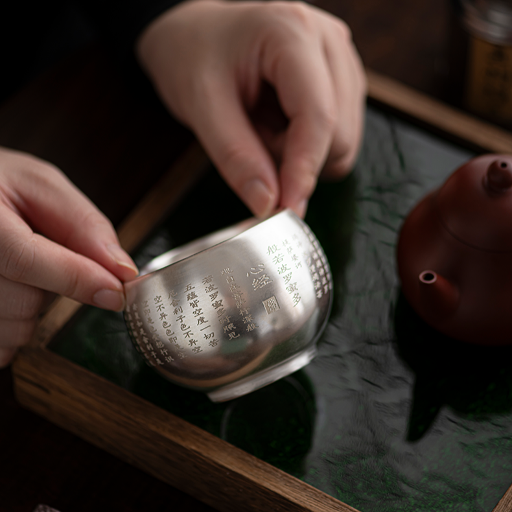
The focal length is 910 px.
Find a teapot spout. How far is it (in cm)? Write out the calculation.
Position in the image: (437, 295)
Endpoints: (425, 270), (448, 316)
Size in pixels = √((448 - 425)² + (316 - 270)²) = 51 px
Actual size ≈ 1.7 cm
Depth = focal length × actual size / size in pixels = 910 × 1.7 / 51 = 30.3 cm
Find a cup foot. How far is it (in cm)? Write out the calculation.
Position in the image: (262, 377)
Endpoints: (210, 399), (315, 354)
Size in pixels = √((315 - 210)² + (399 - 354)²) = 114 px
Actual size ≈ 3.8 cm
Depth = focal length × actual size / size in pixels = 910 × 3.8 / 114 = 30.3 cm
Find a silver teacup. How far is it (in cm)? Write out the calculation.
Position in the image: (233, 306)
Endpoints: (138, 349), (328, 266)
Size in pixels = √((328 - 138)² + (349 - 266)²) = 207 px
Actual size ≈ 6.5 cm
Depth = focal length × actual size / size in pixels = 910 × 6.5 / 207 = 28.6 cm
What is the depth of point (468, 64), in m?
0.399
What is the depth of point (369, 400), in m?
0.313
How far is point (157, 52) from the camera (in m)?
0.384
